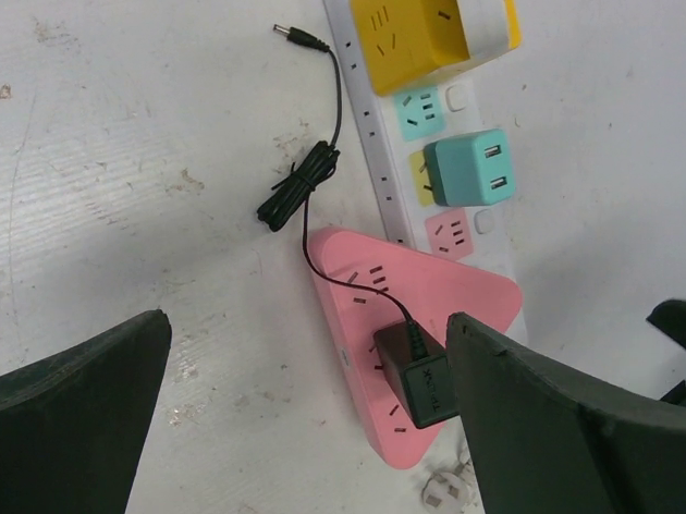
Which edge of the photo, right or left, is the teal USB charger nearer to? right
If the camera image were accidentally flipped horizontally once, which side of the gripper would the yellow adapter be on, right or left? left
Of the gripper's left or right sides in the wrist camera view, which one has the pink outlet at pixel (448, 225)? right
Reading the photo as a north-up map, which of the yellow adapter or the teal USB charger would you reach first when walking in from its northern edge? the yellow adapter
If a hook dragged the teal USB charger horizontally until it reached the nearer side edge of the picture, would it move left or right? right
